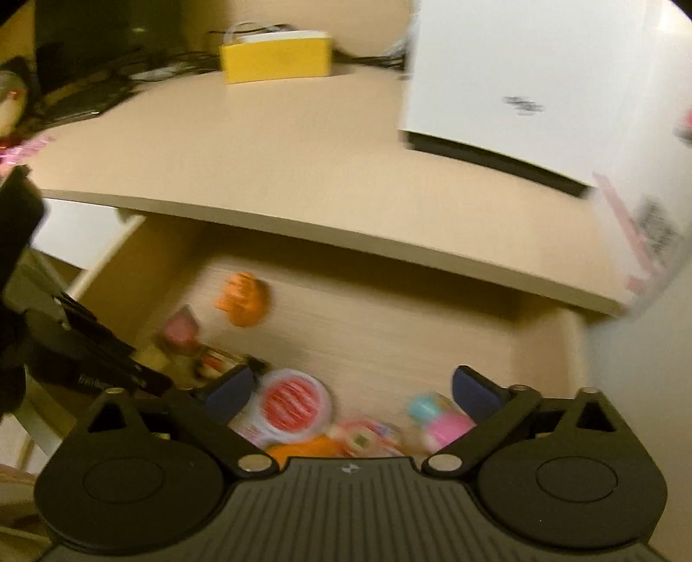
Operator: i need the depth for the drawer at pixel [389, 328]
Answer in millimeters. Answer in a sentence.
Robot: Its depth is about 300 mm.
Operator: Distance of the spot at [415, 355] from the lens in millimeters? Tell me briefly.
Robot: Looks like 283 mm.
Operator: Which is closer to the camera if you compare the spot at [354, 328] and the spot at [392, 417]? Answer in a sentence.
Robot: Pretty sure it's the spot at [392, 417].
Operator: Which of the spot at [562, 452] or the spot at [302, 182] is the shorter distance from the camera? Answer in a sentence.
Robot: Pretty sure it's the spot at [562, 452].
Operator: Are the camera and the spot at [466, 172] less than 100 mm apart?
Robot: nope
Operator: Depth reading at the spot at [419, 347] in millimeters? Tell me briefly.
Robot: Somewhere near 288 mm.
